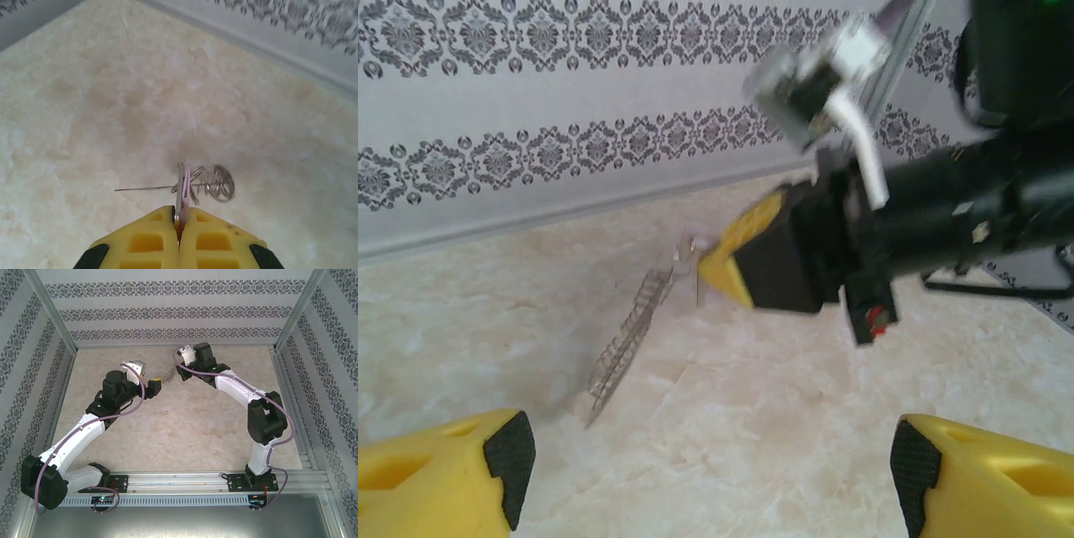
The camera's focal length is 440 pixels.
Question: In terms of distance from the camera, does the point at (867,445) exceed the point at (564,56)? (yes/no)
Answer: No.

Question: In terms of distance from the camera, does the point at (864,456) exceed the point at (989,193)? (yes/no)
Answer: Yes.

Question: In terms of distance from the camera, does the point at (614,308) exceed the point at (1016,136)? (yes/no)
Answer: Yes.

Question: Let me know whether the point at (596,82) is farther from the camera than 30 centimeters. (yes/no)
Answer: Yes.

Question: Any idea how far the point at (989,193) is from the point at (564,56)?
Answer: Approx. 43.4 centimeters.

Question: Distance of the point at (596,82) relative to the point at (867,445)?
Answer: Approx. 47.4 centimeters.

